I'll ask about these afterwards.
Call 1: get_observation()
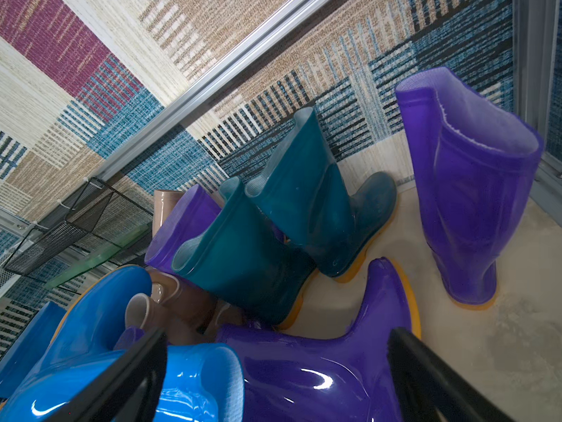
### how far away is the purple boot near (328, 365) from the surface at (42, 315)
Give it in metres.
My estimate is 0.631 m.

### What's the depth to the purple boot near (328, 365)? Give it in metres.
The camera is 0.298 m from the purple boot near (328, 365).

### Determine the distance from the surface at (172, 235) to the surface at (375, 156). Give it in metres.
About 0.429 m.

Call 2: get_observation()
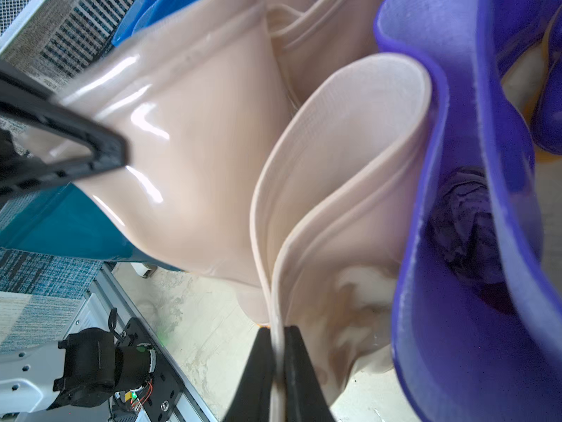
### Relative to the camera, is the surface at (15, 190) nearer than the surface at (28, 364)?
Yes.

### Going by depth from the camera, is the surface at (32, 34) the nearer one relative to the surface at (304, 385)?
No.

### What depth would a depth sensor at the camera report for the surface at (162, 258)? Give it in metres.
The camera is 0.152 m from the surface at (162, 258).

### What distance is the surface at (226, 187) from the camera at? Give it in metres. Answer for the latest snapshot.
0.142 m.

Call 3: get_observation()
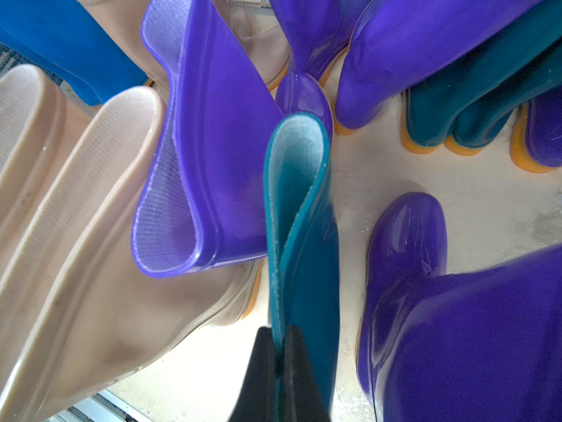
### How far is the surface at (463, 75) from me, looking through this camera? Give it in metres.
0.243 m.

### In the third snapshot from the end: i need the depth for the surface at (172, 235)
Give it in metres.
Roughly 0.376 m.

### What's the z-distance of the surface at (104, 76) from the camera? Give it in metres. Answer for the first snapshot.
That's 0.423 m.

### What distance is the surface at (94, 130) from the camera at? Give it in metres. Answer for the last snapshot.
Around 0.128 m.

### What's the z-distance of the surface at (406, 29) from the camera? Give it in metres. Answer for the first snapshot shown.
0.373 m from the camera.

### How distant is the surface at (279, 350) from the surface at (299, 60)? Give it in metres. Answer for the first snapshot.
Around 0.428 m.

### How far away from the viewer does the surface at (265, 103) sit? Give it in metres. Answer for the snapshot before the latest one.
Maybe 0.133 m.

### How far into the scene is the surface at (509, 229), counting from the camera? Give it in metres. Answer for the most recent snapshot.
The depth is 0.327 m.

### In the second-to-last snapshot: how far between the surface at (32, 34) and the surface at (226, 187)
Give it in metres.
I get 0.581 m.

